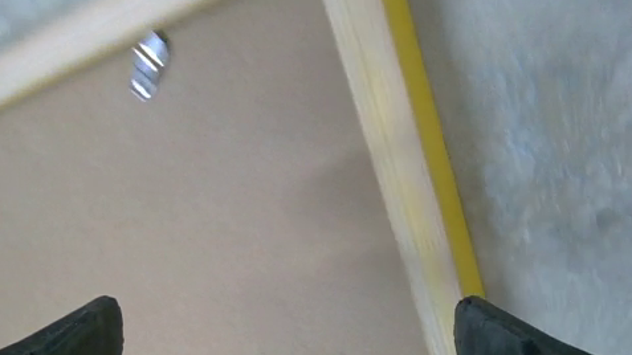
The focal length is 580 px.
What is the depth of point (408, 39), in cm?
15.6
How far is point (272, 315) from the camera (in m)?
0.220
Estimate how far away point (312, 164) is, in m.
0.188
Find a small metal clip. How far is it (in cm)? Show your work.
Pixel: (153, 50)
Opposite edges: (149, 98), (152, 32)
Span in pixels = sqrt((152 - 149)^2 + (98 - 32)^2) = 66 px
Actual span ≈ 2.3 cm
Distance = focal length * actual span / span in pixels = 580 * 2.3 / 66 = 20.2 cm
